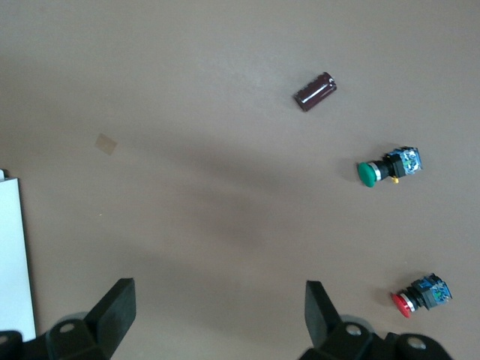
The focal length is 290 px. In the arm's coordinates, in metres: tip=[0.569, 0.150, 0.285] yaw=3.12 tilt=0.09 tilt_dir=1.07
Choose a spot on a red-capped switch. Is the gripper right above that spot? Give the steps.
Red-capped switch: at (421, 294)
Going straight down, the gripper lands at: (240, 183)
Error right in the picture ≈ 0.283 m
Error up in the picture ≈ -0.176 m
Picture right, in the arm's axes = (cos(yaw), sin(yaw)) = (cos(3.12), sin(3.12)) = (-1.000, 0.022)
Picture up, in the arm's axes = (-sin(yaw), cos(yaw)) = (-0.022, -1.000)
Move = error right · picture right + error up · picture up = 0.283 · (-1.000, 0.022) + (-0.176) · (-0.022, -1.000) = (-0.279, 0.182) m
New position = tip + move = (0.569, 0.150) + (-0.279, 0.182) = (0.290, 0.332) m
Length of the move = √((-0.279)² + 0.182²) = 0.333 m
Lined up (within 0.02 m)? 0.333 ≥ 0.02, so no
